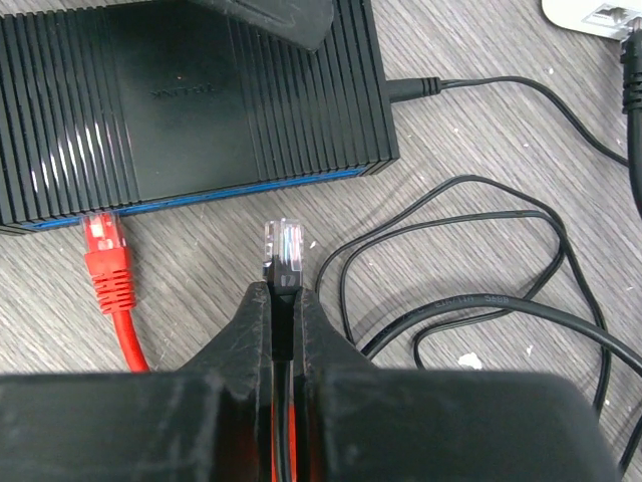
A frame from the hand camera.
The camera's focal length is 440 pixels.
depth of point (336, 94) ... 5.8 inches
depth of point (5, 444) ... 1.2 inches
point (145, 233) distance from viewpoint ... 6.3 inches
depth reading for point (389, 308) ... 7.0 inches
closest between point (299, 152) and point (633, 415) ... point (299, 152)
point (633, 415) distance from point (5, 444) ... 9.5 inches
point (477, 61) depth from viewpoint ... 7.5 inches
